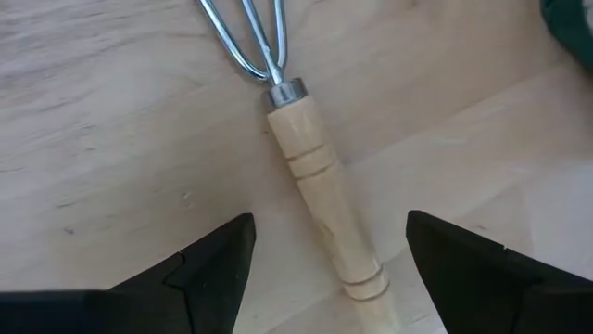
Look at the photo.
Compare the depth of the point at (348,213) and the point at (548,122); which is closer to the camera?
the point at (348,213)
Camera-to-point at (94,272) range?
about 0.088 metres
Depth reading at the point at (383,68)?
about 0.104 metres
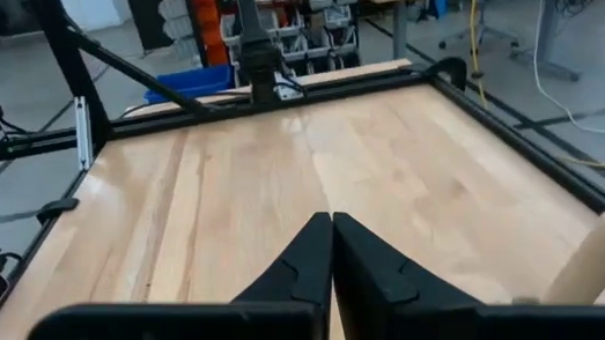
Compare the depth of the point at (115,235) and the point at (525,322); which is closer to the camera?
the point at (525,322)
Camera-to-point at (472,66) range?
about 3.066 metres
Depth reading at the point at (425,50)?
about 3.506 metres
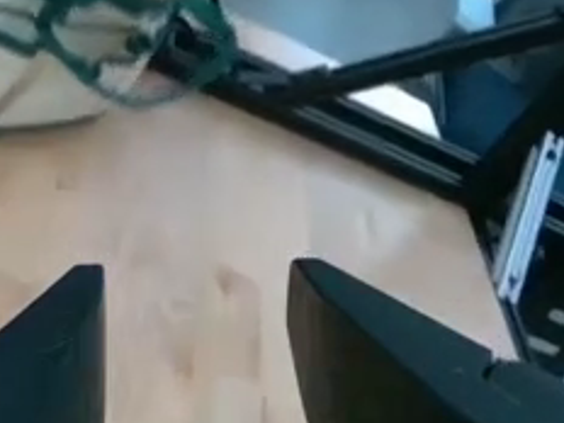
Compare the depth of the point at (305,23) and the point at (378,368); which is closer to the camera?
the point at (378,368)
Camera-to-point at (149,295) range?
about 0.494 metres
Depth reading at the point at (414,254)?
about 0.695 metres
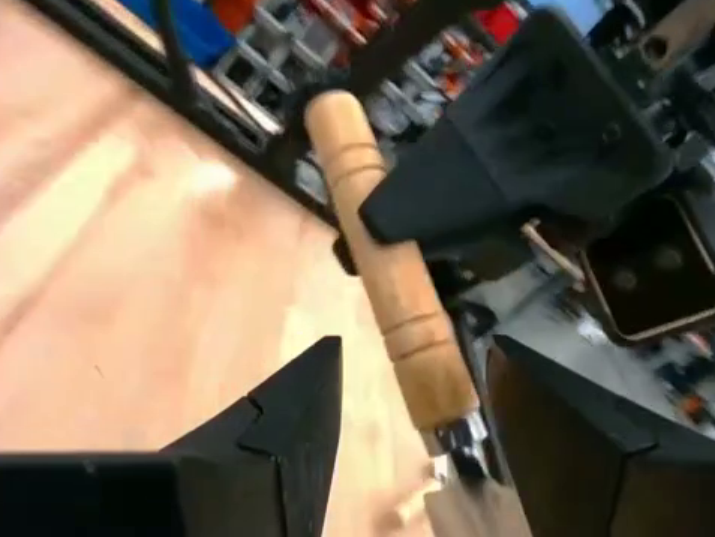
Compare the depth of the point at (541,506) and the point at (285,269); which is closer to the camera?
the point at (541,506)
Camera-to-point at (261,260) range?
about 0.531 metres
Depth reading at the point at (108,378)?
about 0.322 metres
